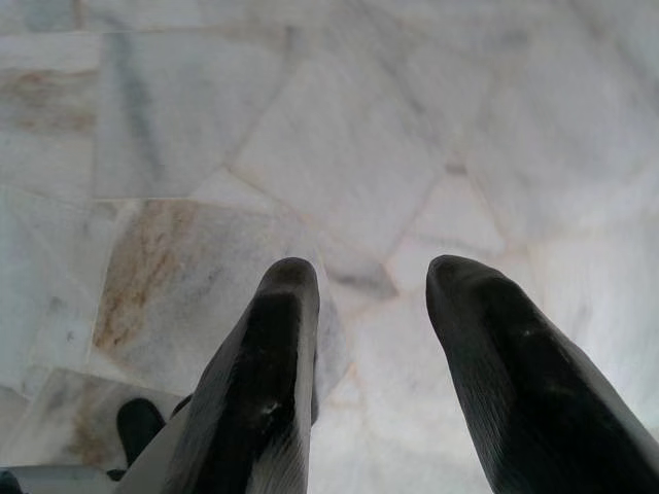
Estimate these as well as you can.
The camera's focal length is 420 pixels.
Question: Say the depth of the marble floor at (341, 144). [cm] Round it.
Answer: Approx. 74 centimeters

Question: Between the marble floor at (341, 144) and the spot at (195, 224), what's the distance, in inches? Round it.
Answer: Approx. 12 inches

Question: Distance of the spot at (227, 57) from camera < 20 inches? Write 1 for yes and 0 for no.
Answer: 0

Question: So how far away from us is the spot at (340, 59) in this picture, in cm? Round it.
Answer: Approx. 78 centimeters

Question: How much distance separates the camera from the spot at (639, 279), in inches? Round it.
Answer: Approx. 27 inches

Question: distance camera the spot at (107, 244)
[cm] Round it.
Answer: Approx. 74 centimeters

